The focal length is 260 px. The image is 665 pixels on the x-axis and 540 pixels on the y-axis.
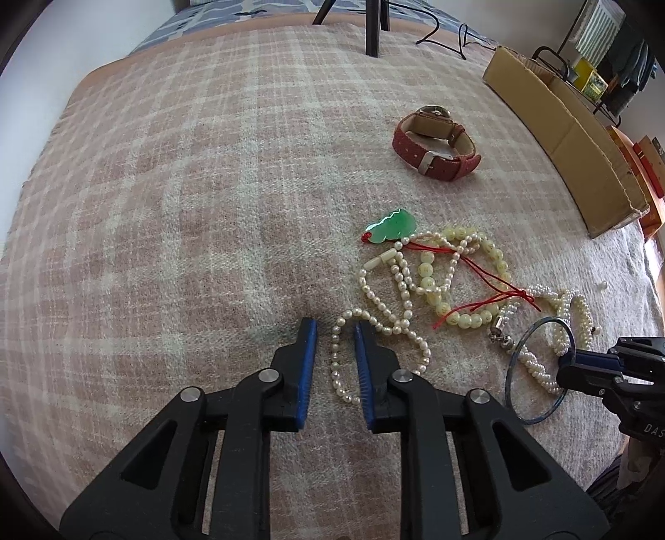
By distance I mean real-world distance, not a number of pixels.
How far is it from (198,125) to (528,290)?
0.846ft

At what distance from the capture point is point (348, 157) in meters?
0.15

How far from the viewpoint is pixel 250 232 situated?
5.10 inches

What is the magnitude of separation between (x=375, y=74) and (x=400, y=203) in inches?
6.36

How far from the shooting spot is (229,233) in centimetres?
12.8

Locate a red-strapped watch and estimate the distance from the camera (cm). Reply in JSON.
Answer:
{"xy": [432, 141], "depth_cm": 17.1}

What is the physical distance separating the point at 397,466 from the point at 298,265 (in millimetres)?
115

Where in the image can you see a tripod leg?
(374,25)

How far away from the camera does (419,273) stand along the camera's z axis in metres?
0.13

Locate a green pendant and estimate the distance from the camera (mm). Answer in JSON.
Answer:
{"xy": [393, 226], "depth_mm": 136}

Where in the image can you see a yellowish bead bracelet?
(469, 320)

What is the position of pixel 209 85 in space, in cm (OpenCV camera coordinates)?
(-11.7, -16.7, 17.9)

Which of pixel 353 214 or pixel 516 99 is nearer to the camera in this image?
pixel 353 214

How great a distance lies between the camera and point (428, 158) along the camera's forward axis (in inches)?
5.59

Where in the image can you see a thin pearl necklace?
(406, 305)

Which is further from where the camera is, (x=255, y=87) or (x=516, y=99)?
(x=516, y=99)

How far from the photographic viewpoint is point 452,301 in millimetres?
126

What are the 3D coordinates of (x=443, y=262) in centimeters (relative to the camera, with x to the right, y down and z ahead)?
(6.1, 0.0, 13.4)

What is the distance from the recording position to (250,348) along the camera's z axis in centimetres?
11.0

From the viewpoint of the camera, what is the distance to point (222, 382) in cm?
10.3

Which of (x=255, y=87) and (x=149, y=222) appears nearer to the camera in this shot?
(x=149, y=222)

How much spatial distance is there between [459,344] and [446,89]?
0.25 m
